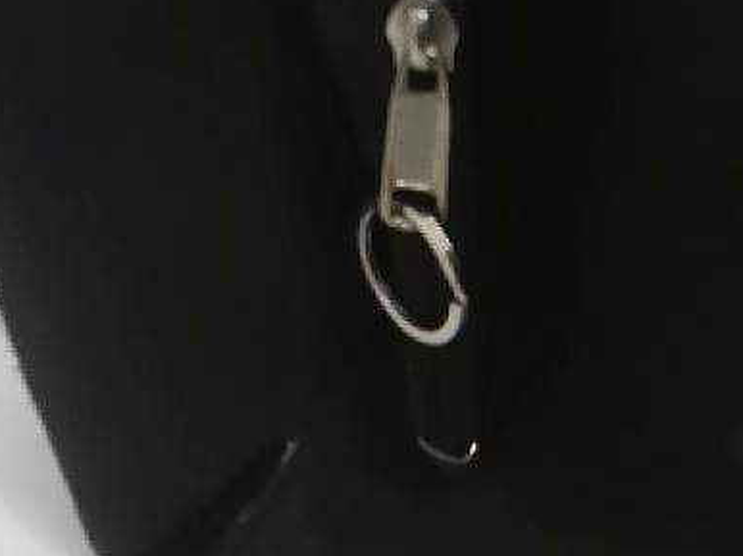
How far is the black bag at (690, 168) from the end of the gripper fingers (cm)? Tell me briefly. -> Around 5.1 cm to the black bag at (690, 168).
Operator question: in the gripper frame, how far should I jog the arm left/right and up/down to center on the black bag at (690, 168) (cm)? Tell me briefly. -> Shift 2.3 cm right and 3.9 cm up.
